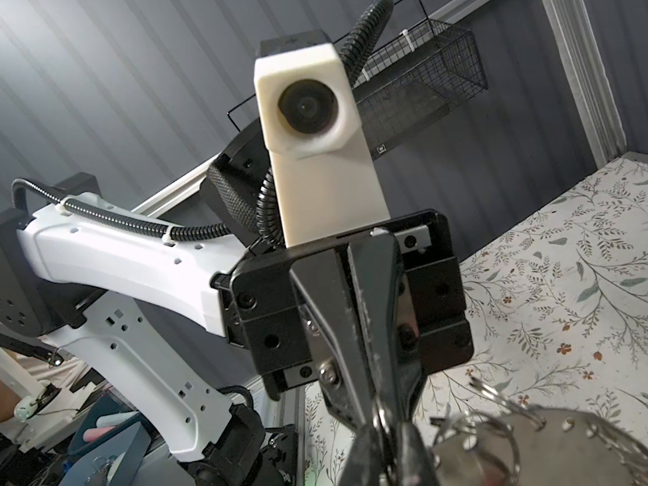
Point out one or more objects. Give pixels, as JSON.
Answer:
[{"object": "large flat silver metal keyring", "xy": [573, 451]}]

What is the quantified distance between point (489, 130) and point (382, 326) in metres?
0.69

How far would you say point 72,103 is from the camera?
683mm

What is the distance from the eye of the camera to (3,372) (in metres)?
1.25

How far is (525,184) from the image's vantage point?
2.423 ft

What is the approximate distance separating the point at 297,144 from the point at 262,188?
0.09m

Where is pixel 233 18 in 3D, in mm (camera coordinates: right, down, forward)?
(-138, -337, 641)

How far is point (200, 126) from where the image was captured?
2.280 ft

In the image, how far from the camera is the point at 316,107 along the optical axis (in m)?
0.14

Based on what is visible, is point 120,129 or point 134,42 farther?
point 120,129

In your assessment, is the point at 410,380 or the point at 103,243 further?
the point at 103,243

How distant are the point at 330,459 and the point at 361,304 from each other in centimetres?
48.8

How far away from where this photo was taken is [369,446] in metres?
0.09

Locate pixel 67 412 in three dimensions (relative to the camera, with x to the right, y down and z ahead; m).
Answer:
(-0.692, 0.439, 1.260)

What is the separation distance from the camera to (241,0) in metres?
0.63

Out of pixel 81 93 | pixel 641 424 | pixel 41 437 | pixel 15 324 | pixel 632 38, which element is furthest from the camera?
pixel 41 437

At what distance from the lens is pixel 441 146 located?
712mm

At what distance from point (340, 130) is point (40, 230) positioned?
0.32 meters
